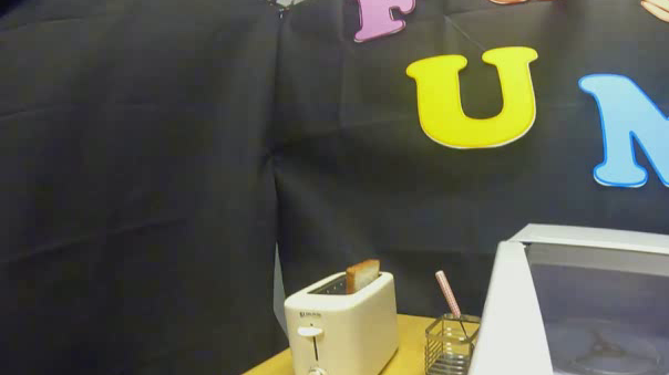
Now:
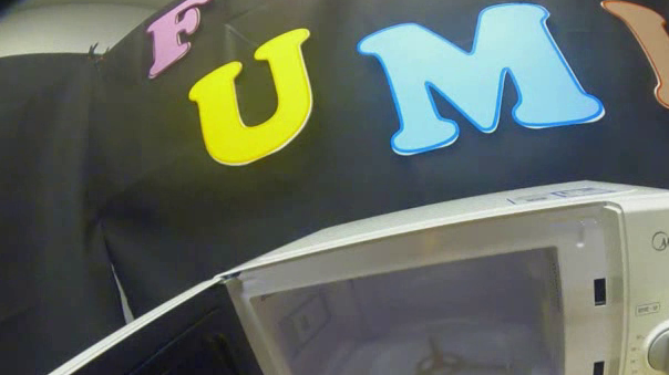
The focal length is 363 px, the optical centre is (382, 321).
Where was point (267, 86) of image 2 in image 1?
[493, 88]
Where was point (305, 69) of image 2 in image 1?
[531, 85]
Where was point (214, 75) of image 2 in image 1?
[435, 61]
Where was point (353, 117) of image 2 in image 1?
[563, 139]
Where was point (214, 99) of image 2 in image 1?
[434, 82]
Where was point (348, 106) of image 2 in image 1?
[559, 128]
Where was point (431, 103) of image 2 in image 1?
[631, 150]
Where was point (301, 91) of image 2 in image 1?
[527, 103]
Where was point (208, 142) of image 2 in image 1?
[423, 118]
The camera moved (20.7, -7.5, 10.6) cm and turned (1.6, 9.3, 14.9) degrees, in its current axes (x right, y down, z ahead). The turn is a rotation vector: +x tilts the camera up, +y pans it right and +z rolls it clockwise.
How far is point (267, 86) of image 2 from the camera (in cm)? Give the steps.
Same point in image 1: (493, 88)
Lens distortion: too large to triangulate
Estimated depth ≈ 53.5 cm
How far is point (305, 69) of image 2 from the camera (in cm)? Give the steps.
Same point in image 1: (531, 85)
Lens distortion: too large to triangulate
Estimated depth ≈ 50.3 cm
